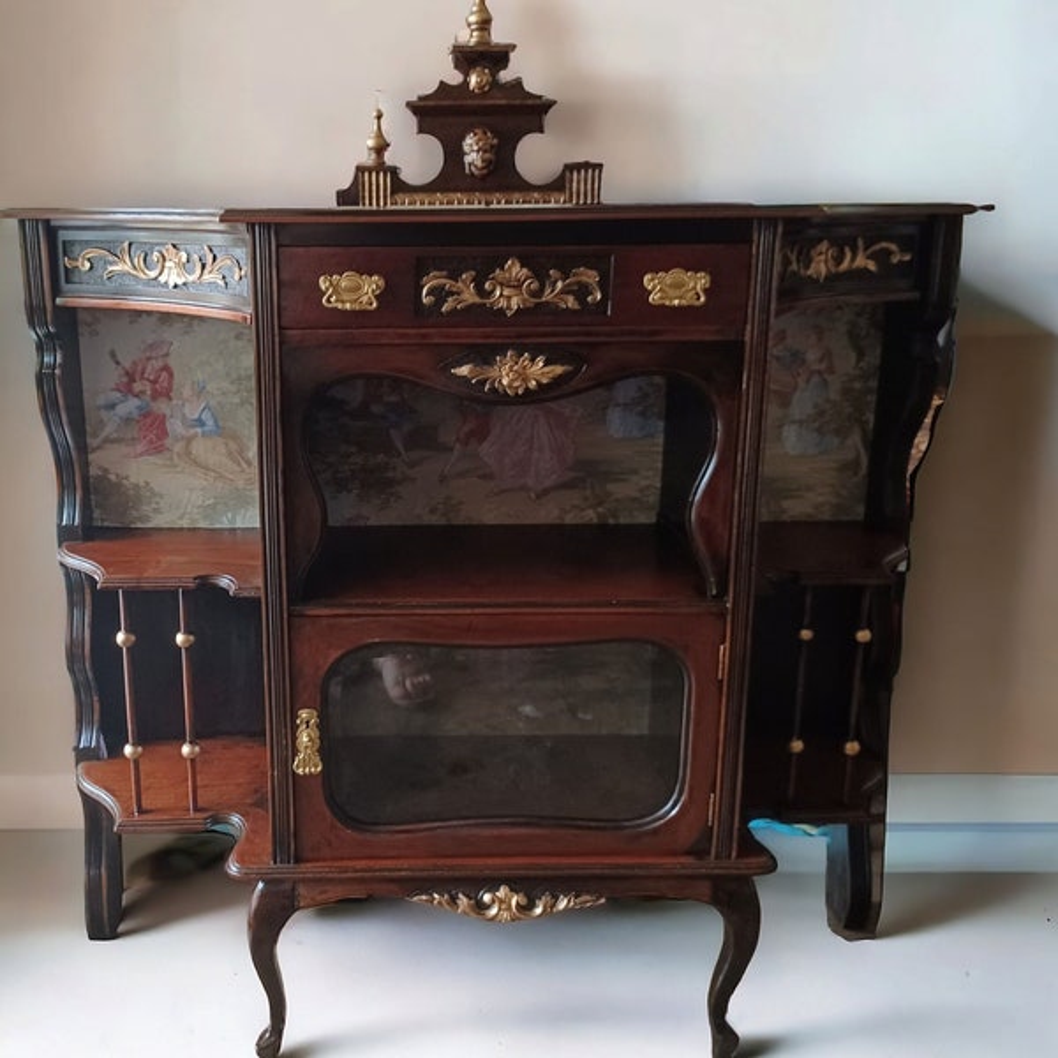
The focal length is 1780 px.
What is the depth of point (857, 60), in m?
2.428
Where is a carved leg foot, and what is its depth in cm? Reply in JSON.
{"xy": [265, 956], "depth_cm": 222.7}
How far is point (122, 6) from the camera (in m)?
2.388
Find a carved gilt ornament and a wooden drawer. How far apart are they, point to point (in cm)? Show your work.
Carved gilt ornament: at (506, 903), depth ≈ 222.5 cm
Wooden drawer: at (515, 286), depth ≈ 203.1 cm
Offset across the image ≈ 74.4 cm
Depth offset = 222.5 − 203.1 = 19.4 cm
Distance = √(offset across the image² + depth offset²) = √(74.4² + 19.4²) = 76.9 cm
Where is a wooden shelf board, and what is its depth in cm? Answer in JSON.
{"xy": [505, 568], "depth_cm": 226.5}
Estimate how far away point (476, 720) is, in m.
2.230
